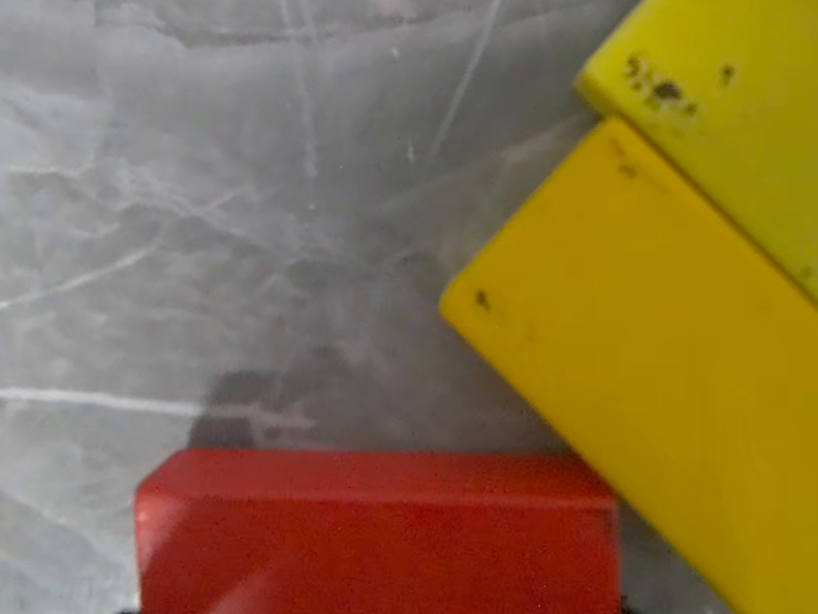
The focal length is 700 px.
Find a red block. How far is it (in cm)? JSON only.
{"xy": [357, 590], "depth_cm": 8.1}
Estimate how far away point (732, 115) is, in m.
0.08
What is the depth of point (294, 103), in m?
0.10
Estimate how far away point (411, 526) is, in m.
0.08
